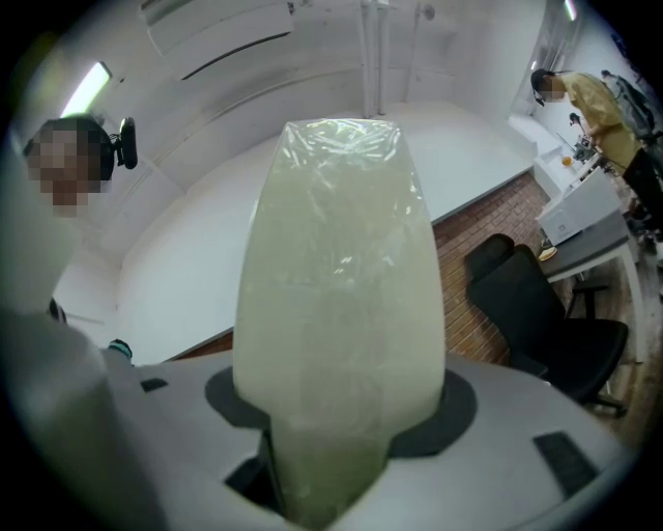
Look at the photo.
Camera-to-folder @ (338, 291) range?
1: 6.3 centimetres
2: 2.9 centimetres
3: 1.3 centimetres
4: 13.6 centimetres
1: 6.3 centimetres
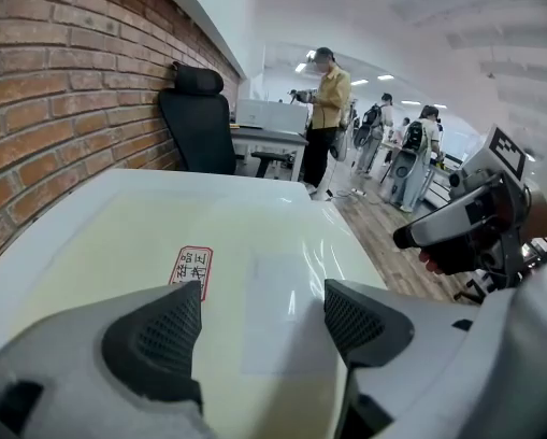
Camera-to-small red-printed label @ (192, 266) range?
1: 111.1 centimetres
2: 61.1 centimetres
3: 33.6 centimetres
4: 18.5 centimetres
4: 18.5 centimetres
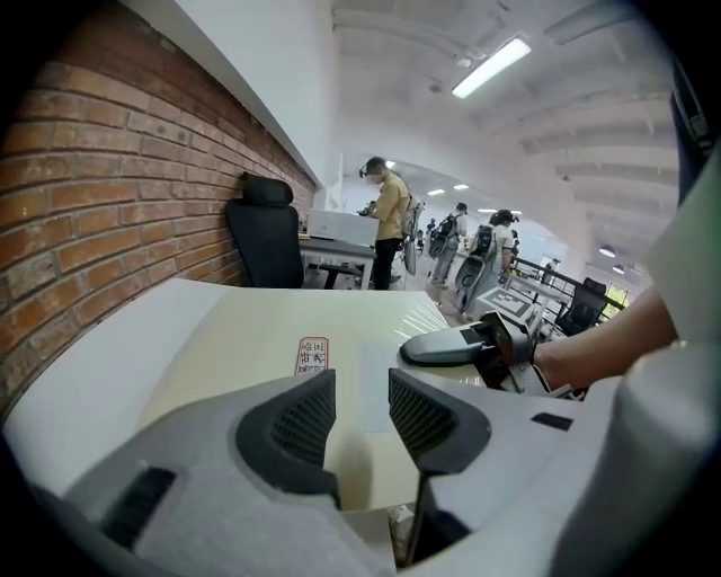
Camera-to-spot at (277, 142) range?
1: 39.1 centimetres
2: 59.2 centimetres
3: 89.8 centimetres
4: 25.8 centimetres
3: 89.8 centimetres
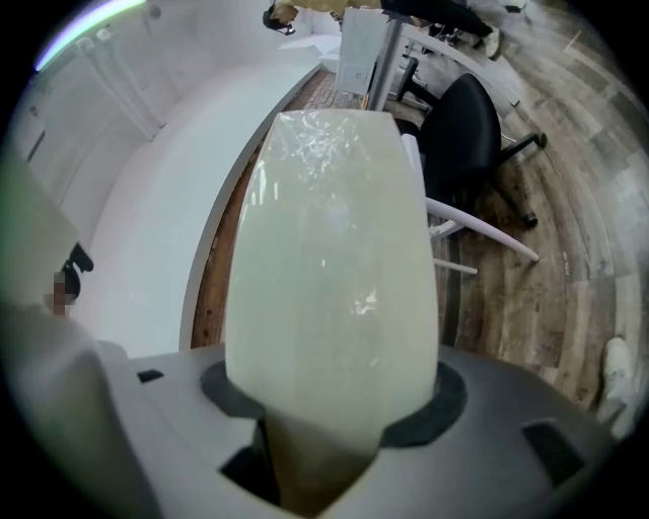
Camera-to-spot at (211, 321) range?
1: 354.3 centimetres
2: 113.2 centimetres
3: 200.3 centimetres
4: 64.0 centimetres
4: 64.0 centimetres
